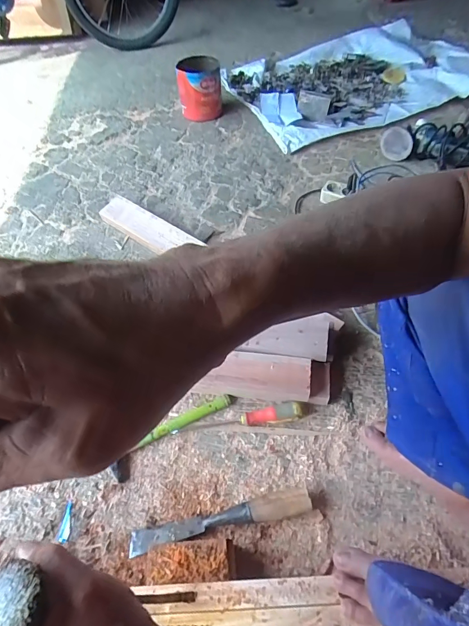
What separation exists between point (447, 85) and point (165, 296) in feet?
5.404

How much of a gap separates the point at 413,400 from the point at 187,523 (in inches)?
15.22

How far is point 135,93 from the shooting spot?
142.3cm

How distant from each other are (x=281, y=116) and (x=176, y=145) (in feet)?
1.189

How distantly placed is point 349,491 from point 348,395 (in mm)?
167

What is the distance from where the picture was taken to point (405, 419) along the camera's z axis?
22.40 inches

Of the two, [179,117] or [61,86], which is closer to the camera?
[179,117]

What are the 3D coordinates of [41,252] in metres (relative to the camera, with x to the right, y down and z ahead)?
(-0.496, -0.157, 0.986)

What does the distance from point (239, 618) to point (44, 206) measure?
3.533ft

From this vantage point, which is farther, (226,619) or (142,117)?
(142,117)

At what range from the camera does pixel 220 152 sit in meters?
1.226

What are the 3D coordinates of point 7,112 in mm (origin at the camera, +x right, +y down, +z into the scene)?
(-874, -771, 1474)

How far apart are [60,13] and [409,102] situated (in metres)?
1.495

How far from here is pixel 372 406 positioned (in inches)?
27.83

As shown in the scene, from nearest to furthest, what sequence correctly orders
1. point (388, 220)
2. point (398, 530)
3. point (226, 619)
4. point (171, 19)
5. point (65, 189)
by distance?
point (388, 220), point (226, 619), point (398, 530), point (65, 189), point (171, 19)

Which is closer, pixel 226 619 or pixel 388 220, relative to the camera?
pixel 388 220

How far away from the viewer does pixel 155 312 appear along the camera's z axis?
13.7 cm

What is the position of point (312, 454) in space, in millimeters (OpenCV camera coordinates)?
(135, 245, 661)

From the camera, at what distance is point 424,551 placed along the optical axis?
1.850 ft

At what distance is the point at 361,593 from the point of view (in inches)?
16.85

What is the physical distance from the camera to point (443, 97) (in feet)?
4.269

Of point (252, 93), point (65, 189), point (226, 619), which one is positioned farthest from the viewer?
point (252, 93)

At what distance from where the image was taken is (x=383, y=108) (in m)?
1.321
